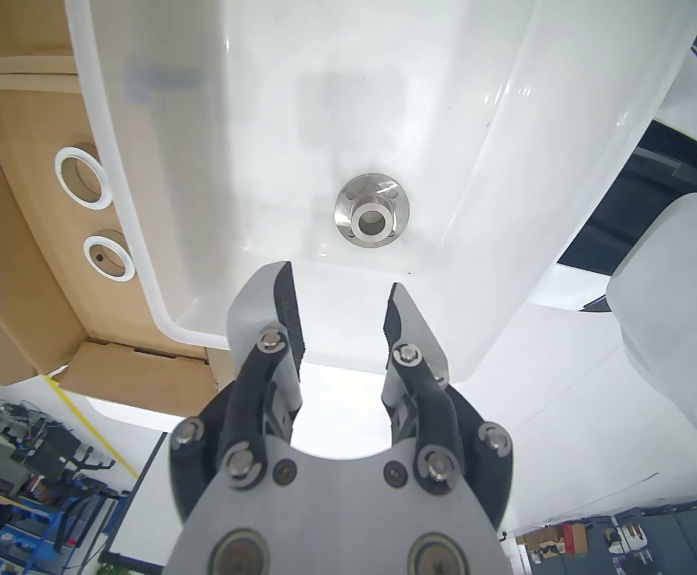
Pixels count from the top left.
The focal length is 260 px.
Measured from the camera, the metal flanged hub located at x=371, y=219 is nineteen centimetres away.
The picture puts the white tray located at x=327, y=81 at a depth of fifteen centimetres.
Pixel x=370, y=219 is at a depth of nineteen centimetres.
